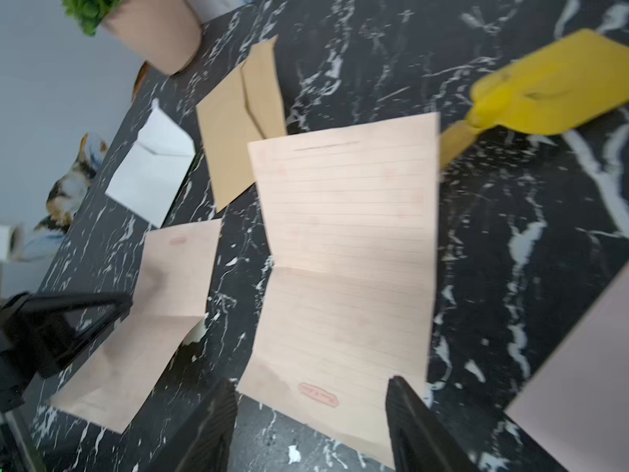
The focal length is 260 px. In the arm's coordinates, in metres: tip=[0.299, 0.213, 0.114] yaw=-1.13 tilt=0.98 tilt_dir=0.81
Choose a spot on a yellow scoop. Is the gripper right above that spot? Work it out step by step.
Yellow scoop: at (585, 74)
Spot straight below the gripper: (384, 380)
Error right in the image ≈ 0.144 m
Error up in the image ≈ 0.159 m
Image right, in the arm's axes = (cos(yaw), sin(yaw)) = (cos(-1.13), sin(-1.13)) = (0.427, -0.904)
Image up, in the arm's axes = (-sin(yaw), cos(yaw)) = (0.904, 0.427)
Move = error right * image right + error up * image up = 0.144 * (0.427, -0.904) + 0.159 * (0.904, 0.427) = (0.205, -0.062) m
New position = tip + move = (0.299, 0.213) + (0.205, -0.062) = (0.504, 0.151) m
Length of the move = sqrt(0.205^2 + (-0.062)^2) = 0.214 m
Lined up (within 0.02 m)? 0.214 >= 0.02, so no
